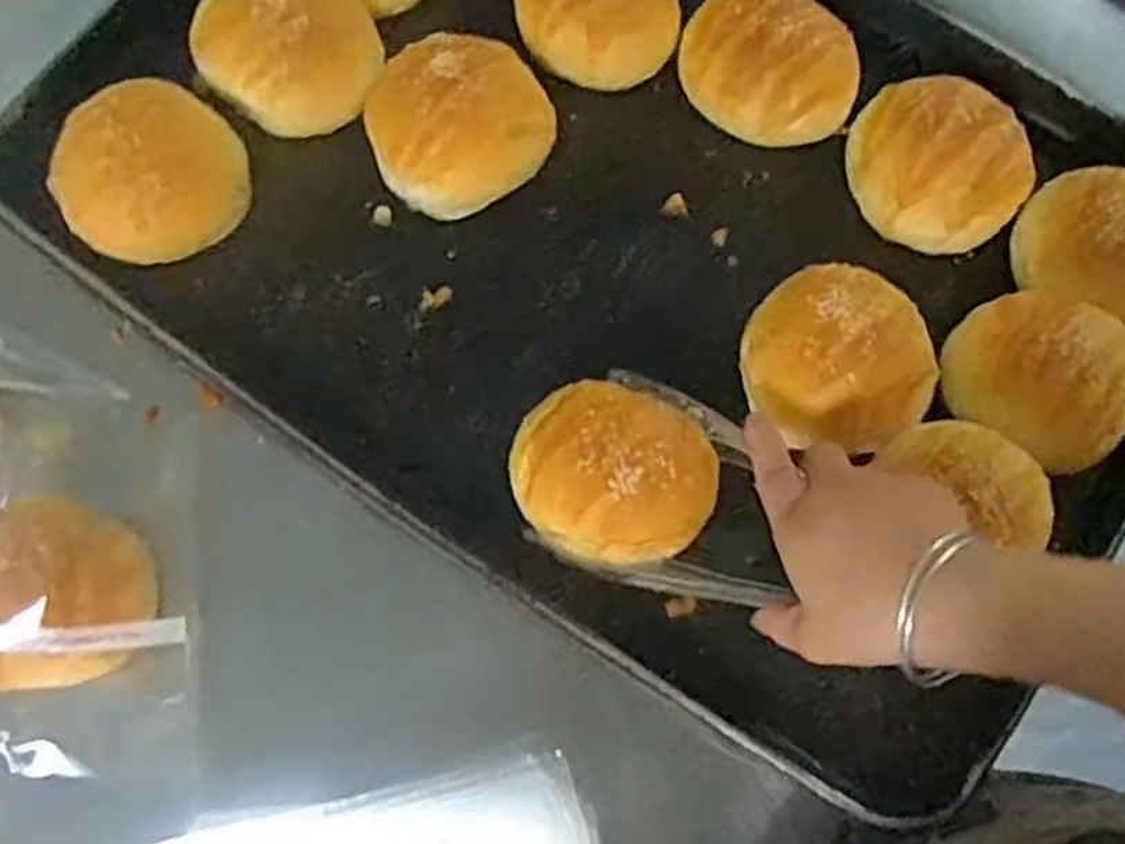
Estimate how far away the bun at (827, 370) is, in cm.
51.9
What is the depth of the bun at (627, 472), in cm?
47.9
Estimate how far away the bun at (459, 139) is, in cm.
54.1
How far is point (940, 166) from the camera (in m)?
0.522
